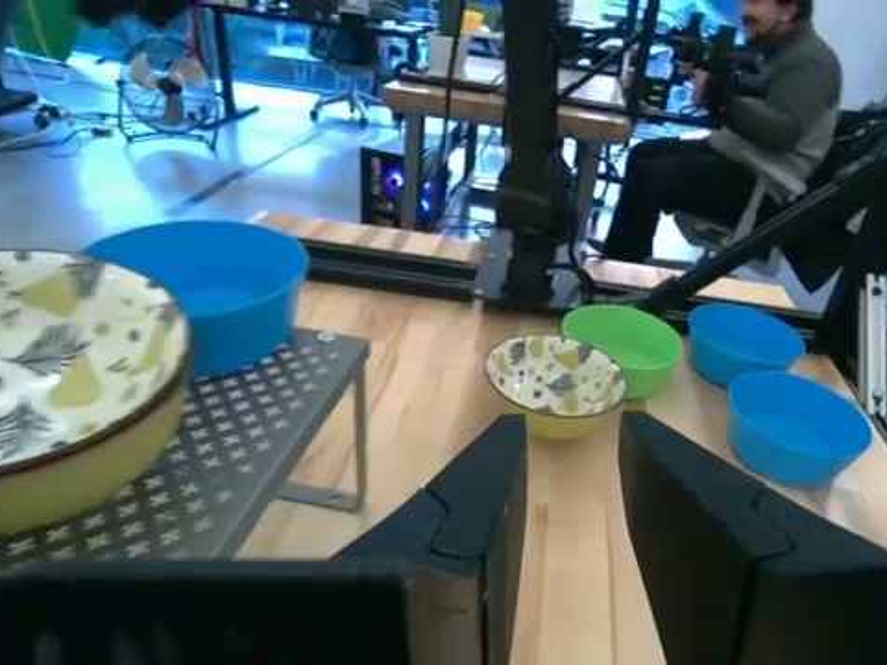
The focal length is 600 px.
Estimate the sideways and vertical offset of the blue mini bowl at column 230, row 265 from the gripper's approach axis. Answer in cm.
left: 19.4, then down: 2.9
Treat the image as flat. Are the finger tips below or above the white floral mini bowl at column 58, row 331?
below
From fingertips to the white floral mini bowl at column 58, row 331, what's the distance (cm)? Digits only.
26.8
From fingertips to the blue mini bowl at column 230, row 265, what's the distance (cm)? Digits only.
33.2
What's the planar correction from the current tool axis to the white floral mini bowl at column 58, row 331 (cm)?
left: 21.8, then down: 3.2
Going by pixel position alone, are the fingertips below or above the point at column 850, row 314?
below
